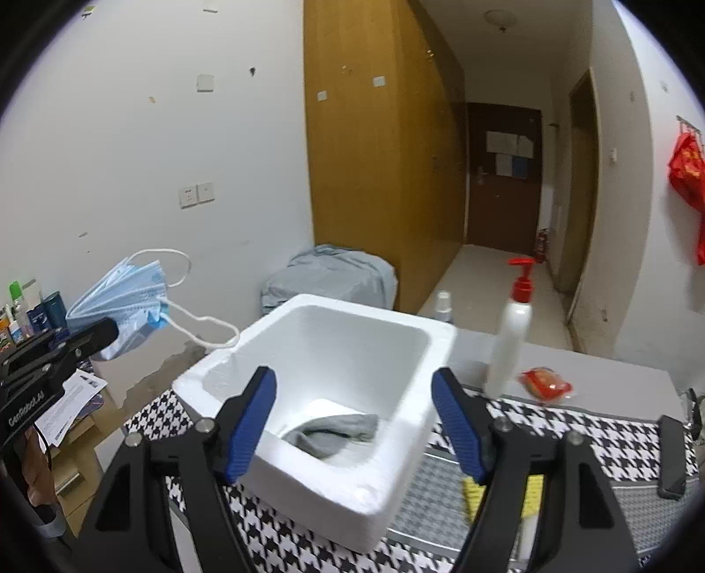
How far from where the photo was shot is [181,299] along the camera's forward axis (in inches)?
38.87

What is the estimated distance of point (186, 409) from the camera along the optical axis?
0.162 meters

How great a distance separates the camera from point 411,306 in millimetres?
1819

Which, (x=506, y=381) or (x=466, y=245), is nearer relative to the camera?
(x=506, y=381)

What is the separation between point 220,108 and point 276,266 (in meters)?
0.904

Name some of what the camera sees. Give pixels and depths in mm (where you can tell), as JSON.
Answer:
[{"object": "white foam box", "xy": [229, 379], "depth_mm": 204}, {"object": "houndstooth mat", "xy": [617, 434]}, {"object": "small spray bottle", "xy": [443, 304], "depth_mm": 359}, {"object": "red snack packet", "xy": [547, 384], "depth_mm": 309}]

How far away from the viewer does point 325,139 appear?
1.346 meters

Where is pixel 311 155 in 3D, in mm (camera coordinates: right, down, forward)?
(-248, -859, 1437)

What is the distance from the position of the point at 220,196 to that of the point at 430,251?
4.997 feet

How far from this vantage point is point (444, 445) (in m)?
0.279

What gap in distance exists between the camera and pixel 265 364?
24.2 centimetres

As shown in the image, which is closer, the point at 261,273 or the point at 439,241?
the point at 261,273

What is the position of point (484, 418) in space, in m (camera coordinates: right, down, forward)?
(0.044, 0.039, 0.076)

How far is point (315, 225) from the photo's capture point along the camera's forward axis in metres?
1.654

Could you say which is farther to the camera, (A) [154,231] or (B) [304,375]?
(A) [154,231]

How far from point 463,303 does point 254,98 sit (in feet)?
6.729

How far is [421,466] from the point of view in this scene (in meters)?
0.257

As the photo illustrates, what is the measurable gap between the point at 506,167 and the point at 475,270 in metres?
1.580
